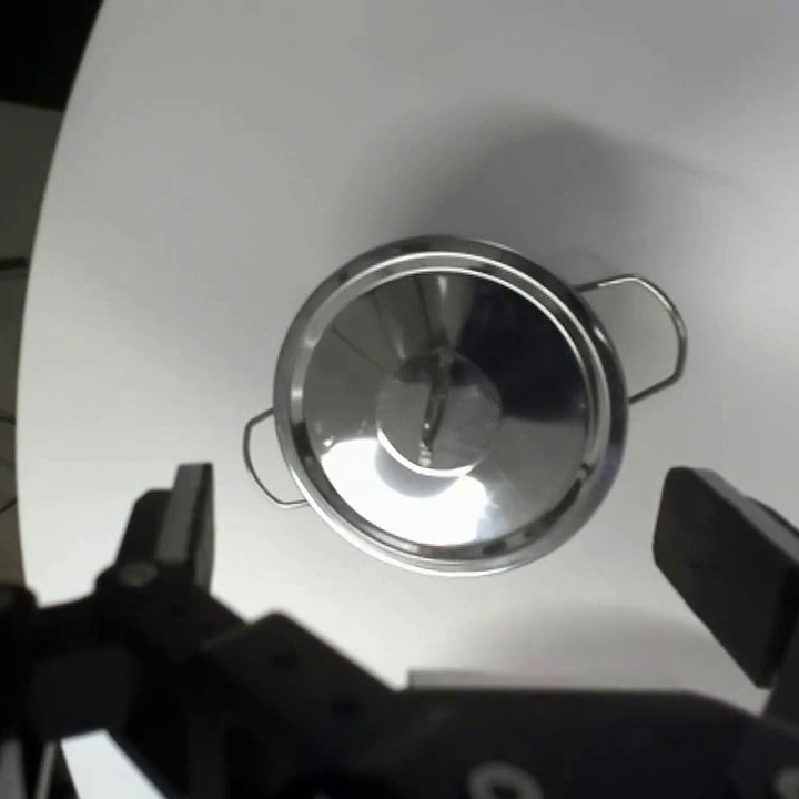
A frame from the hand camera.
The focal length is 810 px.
Relative to the camera, the lid seen at (453, 401) sits at a depth of 0.226 m.
The span of the lid seen at (453, 401) from edge to edge is 0.096 m.
